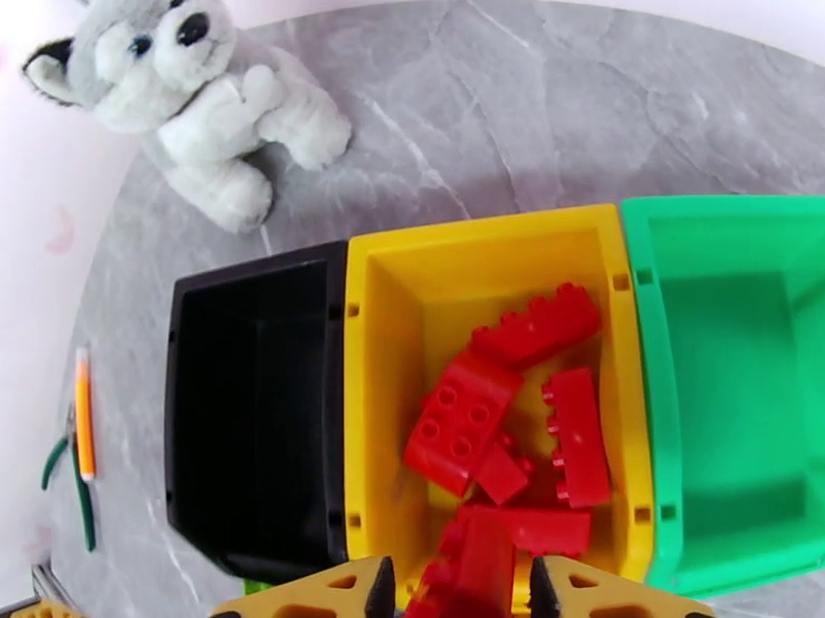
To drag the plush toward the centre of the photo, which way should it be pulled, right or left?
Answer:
right
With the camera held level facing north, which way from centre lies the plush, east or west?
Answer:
west
